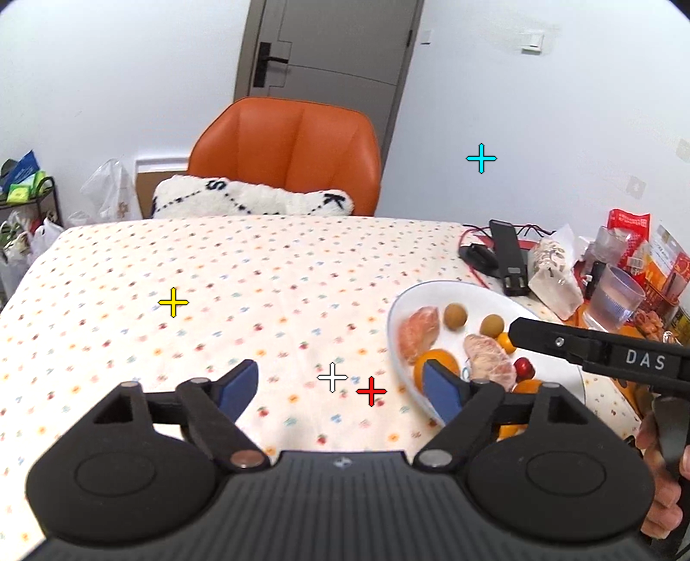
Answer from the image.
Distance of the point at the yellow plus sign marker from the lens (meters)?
0.281
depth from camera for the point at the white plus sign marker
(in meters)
0.252
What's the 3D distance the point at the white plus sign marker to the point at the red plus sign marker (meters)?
0.033
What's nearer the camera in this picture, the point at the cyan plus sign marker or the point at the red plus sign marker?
point at the red plus sign marker
